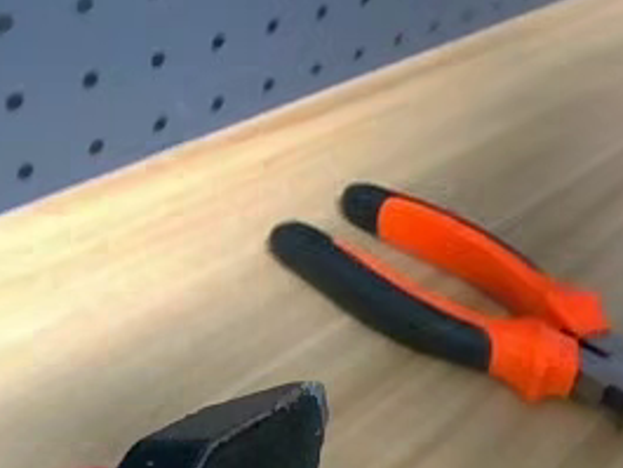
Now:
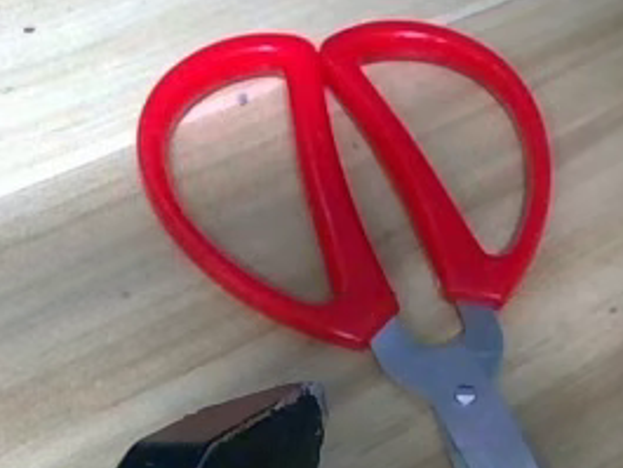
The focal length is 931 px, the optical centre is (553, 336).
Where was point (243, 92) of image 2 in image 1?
out of view
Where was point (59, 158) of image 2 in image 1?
out of view
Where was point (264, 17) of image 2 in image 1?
out of view
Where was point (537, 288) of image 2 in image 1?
out of view
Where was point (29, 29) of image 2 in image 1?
out of view
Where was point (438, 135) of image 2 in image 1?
out of view
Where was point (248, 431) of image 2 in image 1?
on the gripper
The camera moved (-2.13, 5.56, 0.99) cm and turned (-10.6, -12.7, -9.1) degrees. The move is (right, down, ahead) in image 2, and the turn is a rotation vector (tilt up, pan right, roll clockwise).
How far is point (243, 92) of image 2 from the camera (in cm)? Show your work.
Same point in image 1: out of view, so can't triangulate
Estimated depth ~ 22.1 cm
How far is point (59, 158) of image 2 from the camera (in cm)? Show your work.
Same point in image 1: out of view, so can't triangulate
Estimated depth ~ 20.3 cm
